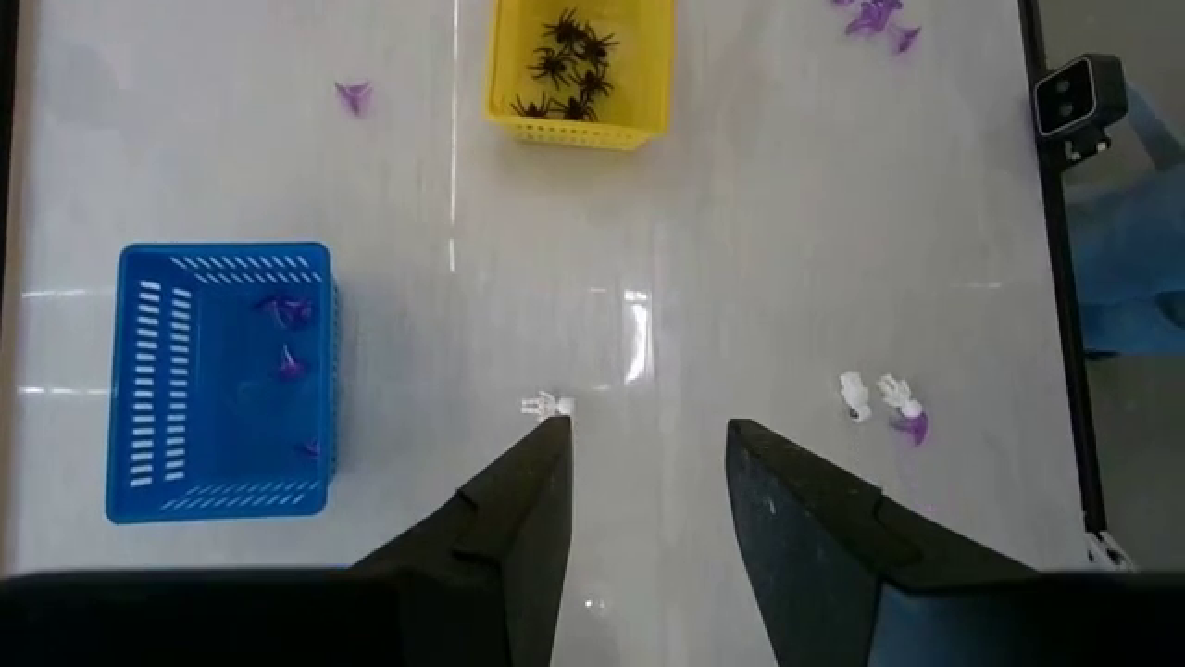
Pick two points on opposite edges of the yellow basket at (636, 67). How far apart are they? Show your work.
True size ~ 11.6 cm
Edge pixels: (487, 75), (671, 75)
Apparent size = 671 - 487 = 184 px
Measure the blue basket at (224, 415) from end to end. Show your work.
True size ~ 15.2 cm
Edge pixels: (221, 245), (221, 517)
Apparent size = 517 - 245 = 272 px
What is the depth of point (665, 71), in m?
0.371
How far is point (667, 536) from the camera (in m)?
0.398
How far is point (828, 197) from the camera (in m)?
0.434
